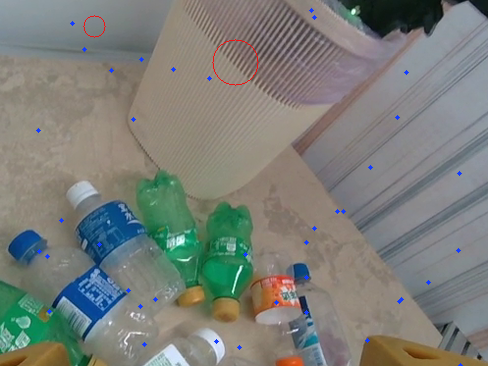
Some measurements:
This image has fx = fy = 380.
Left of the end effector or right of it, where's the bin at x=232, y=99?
right
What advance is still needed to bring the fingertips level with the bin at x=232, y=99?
approximately 38.4 centimetres
